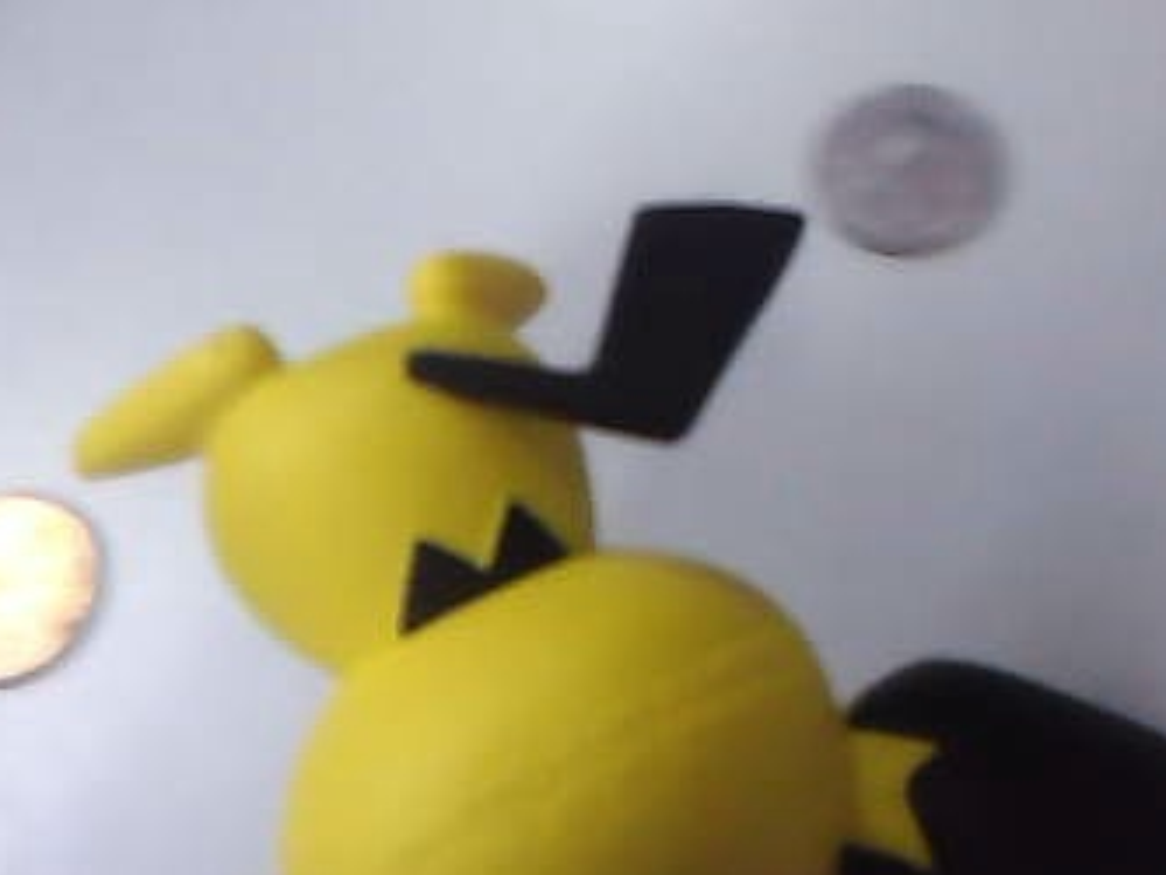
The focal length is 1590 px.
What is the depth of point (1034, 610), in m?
0.144
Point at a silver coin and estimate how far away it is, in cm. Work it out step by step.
Location: (905, 159)
Opposite edges: (817, 169), (1003, 169)
Size in pixels = 1003 - 817 = 186 px
Real size: about 1.9 cm
Depth = focal length * real size / size in pixels = 1590 * 1.9 / 186 = 16.2 cm
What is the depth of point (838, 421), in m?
0.154
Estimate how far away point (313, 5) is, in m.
0.185
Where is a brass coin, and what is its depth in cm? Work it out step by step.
Location: (1, 589)
Opposite edges: (3, 495), (3, 684)
Size in pixels = 684 - 495 = 189 px
Real size: about 2.0 cm
Depth = focal length * real size / size in pixels = 1590 * 2.0 / 189 = 16.8 cm
